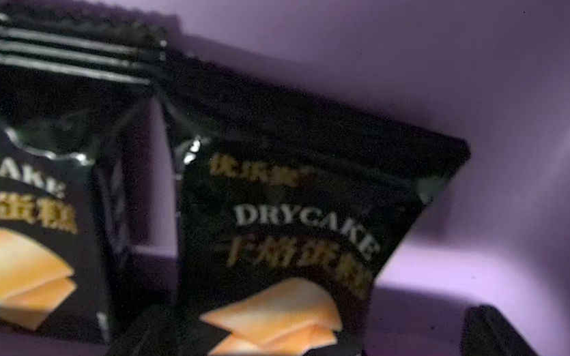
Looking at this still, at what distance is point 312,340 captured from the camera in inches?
4.54

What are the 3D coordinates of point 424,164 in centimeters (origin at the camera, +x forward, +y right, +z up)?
(8.8, 2.7, 0.3)

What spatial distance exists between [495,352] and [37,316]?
0.098 metres

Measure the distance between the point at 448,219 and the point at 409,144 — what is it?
29mm

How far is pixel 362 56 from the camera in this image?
0.083m

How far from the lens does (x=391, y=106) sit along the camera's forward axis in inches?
3.53

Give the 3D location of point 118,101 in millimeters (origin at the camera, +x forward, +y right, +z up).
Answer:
(80, -29, 13)

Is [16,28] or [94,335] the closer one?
[16,28]

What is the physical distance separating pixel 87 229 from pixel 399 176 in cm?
6.2

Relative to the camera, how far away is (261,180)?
8.7 cm

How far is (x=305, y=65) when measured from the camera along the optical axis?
0.084 m

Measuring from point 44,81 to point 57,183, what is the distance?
1.9 centimetres

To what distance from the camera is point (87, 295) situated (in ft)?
0.358

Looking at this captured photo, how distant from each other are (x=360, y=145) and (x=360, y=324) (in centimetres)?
4.5

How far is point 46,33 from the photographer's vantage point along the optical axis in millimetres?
74

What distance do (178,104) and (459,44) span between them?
0.052 metres

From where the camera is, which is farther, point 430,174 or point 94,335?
point 94,335

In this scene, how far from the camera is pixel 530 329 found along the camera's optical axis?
0.119 meters

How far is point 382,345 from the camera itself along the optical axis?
0.440 feet

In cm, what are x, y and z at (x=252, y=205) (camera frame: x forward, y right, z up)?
(9.1, -0.6, -0.4)
